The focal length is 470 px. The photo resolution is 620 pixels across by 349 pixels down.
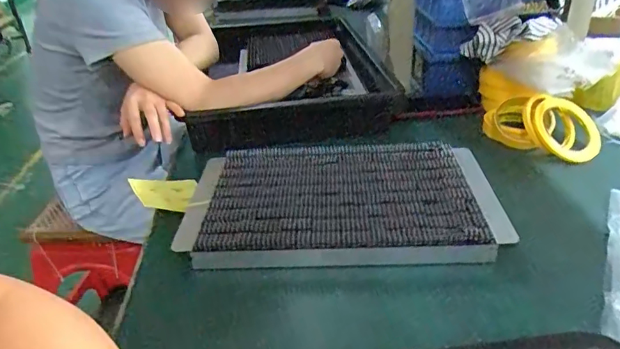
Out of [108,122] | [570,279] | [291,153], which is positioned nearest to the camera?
[570,279]

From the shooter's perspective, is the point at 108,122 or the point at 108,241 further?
the point at 108,241

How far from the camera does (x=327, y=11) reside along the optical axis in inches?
71.43

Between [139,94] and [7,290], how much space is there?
51.0 cm

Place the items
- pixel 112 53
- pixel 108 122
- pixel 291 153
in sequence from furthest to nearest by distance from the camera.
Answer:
pixel 108 122, pixel 112 53, pixel 291 153

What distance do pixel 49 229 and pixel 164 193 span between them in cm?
52.5

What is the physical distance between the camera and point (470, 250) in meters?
0.506

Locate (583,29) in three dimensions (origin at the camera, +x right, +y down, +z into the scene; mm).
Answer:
(570, -304, 976)

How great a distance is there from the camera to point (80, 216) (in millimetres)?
978

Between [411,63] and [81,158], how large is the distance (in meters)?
0.714

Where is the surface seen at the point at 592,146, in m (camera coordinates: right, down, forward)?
(0.431, -0.042, 0.713)

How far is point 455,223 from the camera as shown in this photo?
524mm

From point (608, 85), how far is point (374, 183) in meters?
0.535

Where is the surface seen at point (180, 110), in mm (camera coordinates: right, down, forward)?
(-200, -99, 722)

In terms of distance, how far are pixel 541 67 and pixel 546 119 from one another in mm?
106

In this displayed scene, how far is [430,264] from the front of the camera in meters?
0.508

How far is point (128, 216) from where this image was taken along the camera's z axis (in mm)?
947

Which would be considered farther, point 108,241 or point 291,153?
point 108,241

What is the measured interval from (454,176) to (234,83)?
15.86 inches

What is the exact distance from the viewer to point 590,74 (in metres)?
0.728

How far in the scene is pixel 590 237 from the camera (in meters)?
0.537

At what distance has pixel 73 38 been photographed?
0.788 meters

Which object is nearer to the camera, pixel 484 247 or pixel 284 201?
pixel 484 247
